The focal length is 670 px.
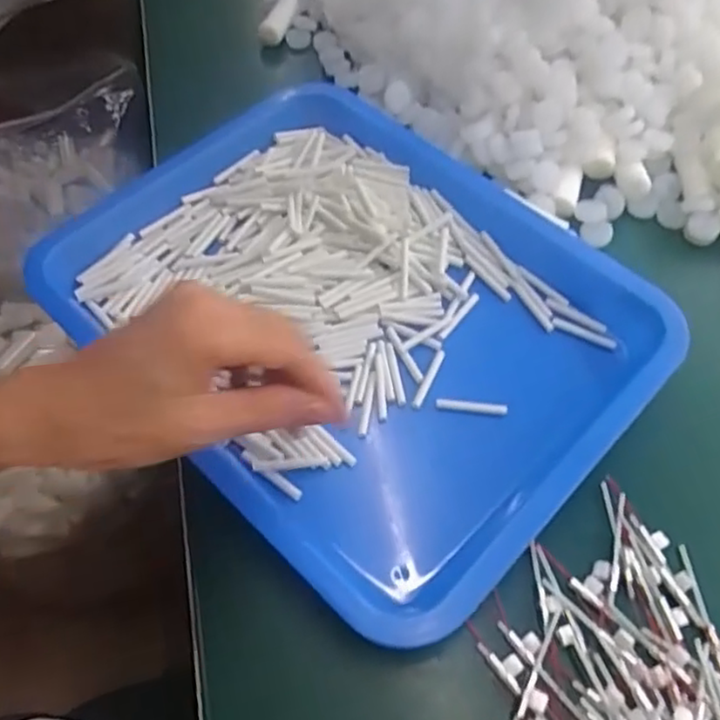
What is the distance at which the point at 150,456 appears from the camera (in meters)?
0.263

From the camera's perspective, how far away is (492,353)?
0.406 m

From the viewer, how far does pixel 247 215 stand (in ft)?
1.476

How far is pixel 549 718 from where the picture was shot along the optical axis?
0.297 m

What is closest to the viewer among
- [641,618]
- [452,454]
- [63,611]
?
[641,618]

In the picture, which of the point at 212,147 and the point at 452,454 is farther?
the point at 212,147

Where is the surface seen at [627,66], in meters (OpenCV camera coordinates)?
(0.186, -0.204, 0.464)

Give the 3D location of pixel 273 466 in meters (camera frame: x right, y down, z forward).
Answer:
(-0.046, 0.057, 0.356)

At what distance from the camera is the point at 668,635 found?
0.319 metres

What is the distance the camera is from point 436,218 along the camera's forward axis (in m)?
0.441

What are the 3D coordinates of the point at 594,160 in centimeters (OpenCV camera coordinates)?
(16.4, -13.9, 46.6)

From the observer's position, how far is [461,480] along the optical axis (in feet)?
1.195

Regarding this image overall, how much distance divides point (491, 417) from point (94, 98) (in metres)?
0.658

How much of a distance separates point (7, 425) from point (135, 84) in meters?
0.702

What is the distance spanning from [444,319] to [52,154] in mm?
762

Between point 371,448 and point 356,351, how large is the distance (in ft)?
0.198

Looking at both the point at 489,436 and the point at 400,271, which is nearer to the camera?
the point at 489,436

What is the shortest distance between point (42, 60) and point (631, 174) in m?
0.780

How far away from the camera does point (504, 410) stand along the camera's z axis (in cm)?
38.4

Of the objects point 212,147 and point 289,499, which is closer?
point 289,499

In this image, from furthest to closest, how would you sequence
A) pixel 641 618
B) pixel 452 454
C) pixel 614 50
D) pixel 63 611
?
pixel 63 611 → pixel 614 50 → pixel 452 454 → pixel 641 618

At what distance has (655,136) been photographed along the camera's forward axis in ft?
1.557

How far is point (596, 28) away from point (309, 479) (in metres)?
0.384
